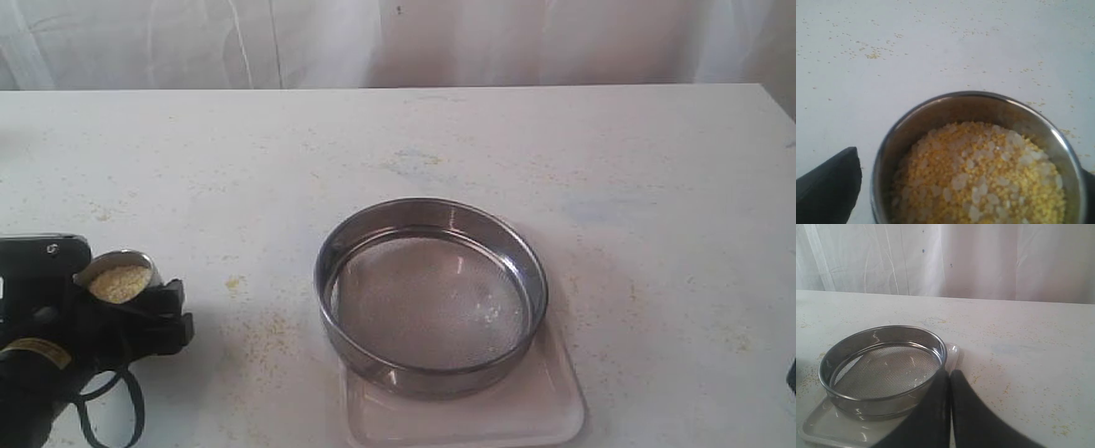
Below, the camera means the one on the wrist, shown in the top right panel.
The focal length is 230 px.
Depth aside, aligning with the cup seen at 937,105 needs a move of 0.5 cm left and 3.8 cm up.
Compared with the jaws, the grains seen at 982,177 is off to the right.
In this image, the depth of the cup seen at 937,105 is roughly 9.3 cm.
